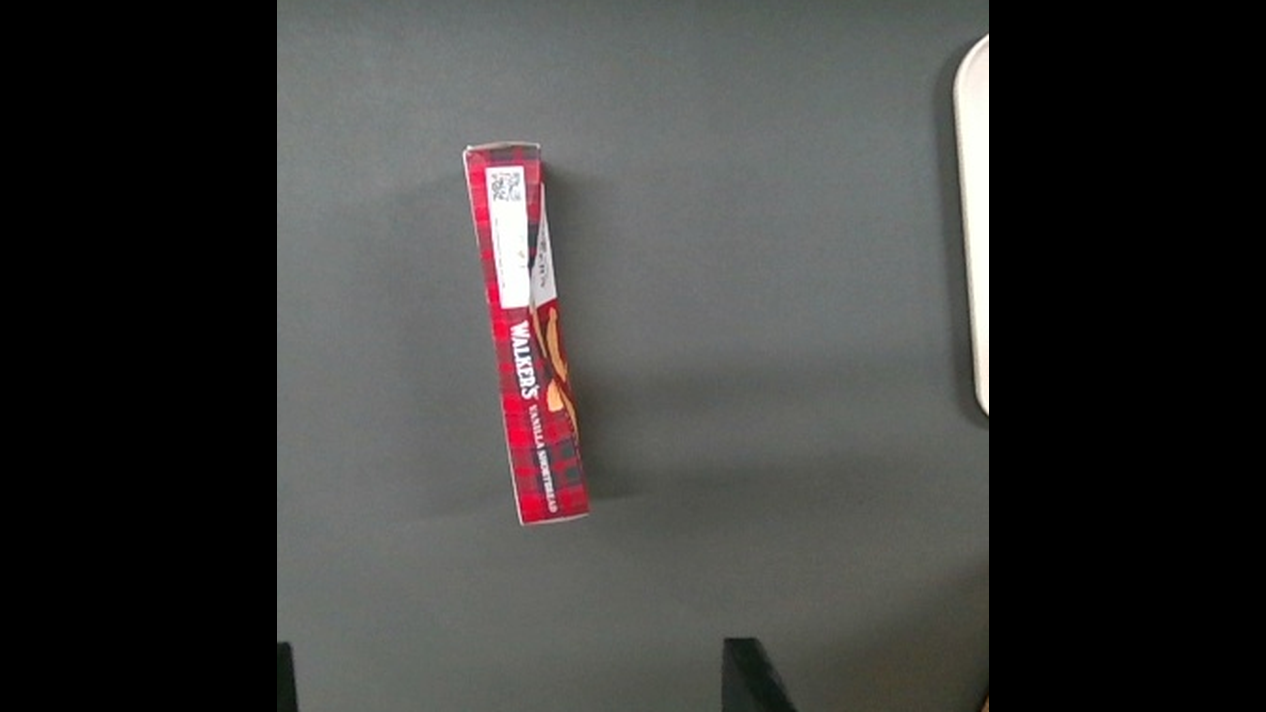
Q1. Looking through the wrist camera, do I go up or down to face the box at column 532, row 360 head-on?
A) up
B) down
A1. A

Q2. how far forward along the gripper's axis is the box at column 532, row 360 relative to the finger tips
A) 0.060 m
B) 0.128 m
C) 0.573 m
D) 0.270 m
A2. D

